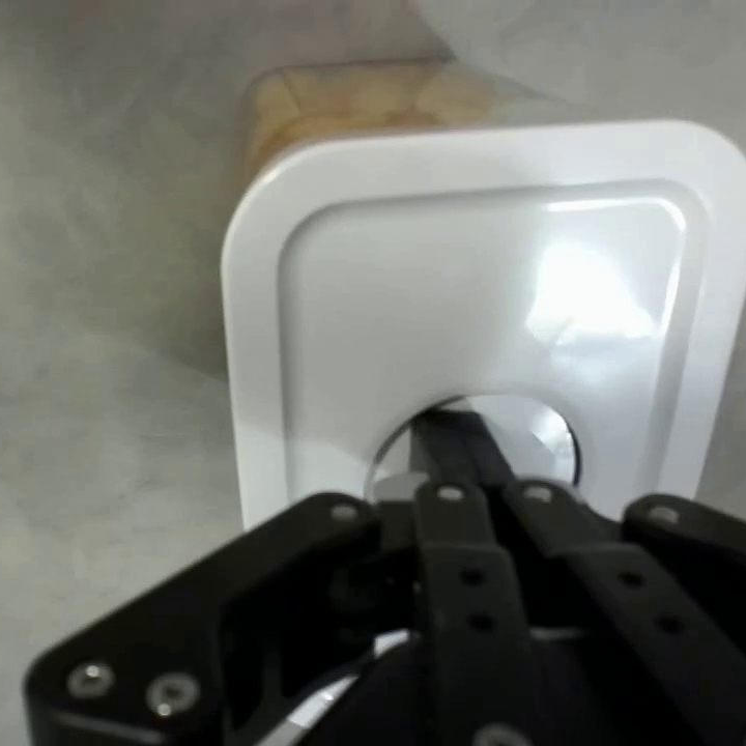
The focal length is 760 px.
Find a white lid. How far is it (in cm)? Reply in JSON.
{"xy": [400, 302], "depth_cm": 15.3}
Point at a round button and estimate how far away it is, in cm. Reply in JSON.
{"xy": [524, 430], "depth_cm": 17.0}
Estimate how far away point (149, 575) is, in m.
0.39
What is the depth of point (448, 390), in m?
0.16
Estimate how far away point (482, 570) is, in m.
0.10
